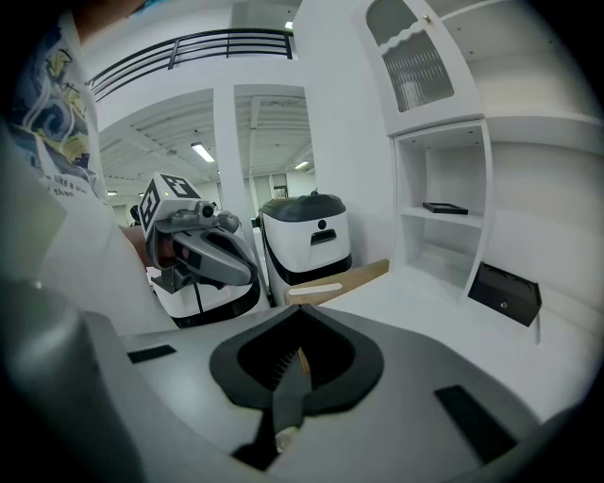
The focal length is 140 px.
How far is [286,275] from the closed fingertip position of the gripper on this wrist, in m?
0.71

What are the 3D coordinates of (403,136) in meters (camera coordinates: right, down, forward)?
(0.306, -0.313, 0.324)

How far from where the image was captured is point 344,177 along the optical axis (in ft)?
3.37

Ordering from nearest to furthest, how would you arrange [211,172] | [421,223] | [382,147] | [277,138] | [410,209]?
[410,209]
[421,223]
[382,147]
[277,138]
[211,172]

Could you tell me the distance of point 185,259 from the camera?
0.14 meters

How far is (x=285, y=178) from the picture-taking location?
3.50 metres

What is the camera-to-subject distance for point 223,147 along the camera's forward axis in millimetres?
1111

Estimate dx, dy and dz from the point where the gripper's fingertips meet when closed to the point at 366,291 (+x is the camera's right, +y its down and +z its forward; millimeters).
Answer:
(219, 122, 327)

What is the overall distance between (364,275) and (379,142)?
0.73m

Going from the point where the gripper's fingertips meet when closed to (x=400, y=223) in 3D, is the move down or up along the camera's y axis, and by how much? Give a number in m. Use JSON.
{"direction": "up", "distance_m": 0.108}

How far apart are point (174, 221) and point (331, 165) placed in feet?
4.13

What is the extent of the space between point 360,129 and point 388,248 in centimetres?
76.7

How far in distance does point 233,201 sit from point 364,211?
1.15 meters

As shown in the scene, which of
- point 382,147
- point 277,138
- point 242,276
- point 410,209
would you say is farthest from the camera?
point 277,138

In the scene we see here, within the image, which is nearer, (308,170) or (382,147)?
(382,147)

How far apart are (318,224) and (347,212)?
0.46 meters

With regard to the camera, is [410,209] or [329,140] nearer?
[410,209]

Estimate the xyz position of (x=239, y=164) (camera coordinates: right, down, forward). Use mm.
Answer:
(-602, -708, 1200)

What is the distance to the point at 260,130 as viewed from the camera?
7.631ft

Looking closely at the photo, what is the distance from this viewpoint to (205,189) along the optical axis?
3.60 meters

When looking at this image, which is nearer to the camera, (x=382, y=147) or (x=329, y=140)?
(x=382, y=147)

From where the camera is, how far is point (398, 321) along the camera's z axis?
0.994 feet

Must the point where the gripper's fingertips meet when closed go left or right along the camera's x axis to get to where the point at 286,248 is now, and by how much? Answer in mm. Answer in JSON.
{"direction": "left", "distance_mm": 80}

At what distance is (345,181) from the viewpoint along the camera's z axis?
40.57 inches

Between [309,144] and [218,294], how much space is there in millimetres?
3783

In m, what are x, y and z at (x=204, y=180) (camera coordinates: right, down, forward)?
(-2.881, -1.714, 3.530)

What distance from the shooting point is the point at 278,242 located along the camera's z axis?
30.68 inches
